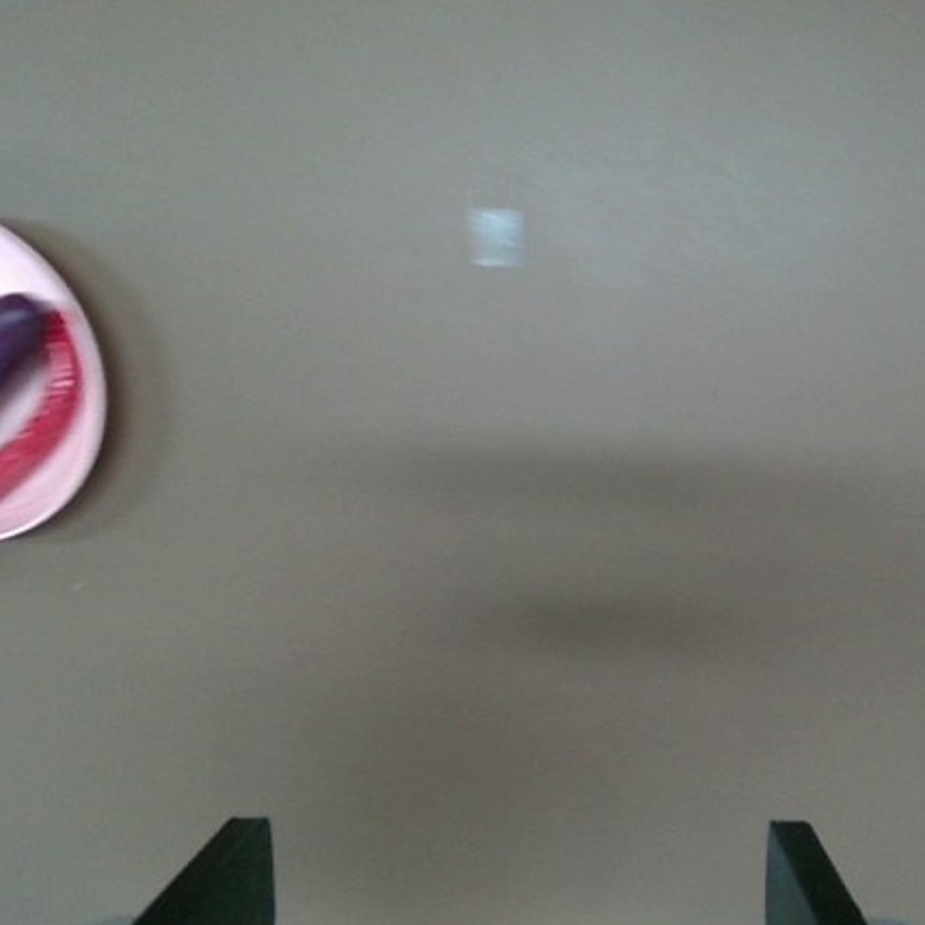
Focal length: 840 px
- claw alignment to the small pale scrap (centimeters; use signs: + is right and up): -3.6, 19.8
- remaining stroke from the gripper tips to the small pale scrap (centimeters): 32.3
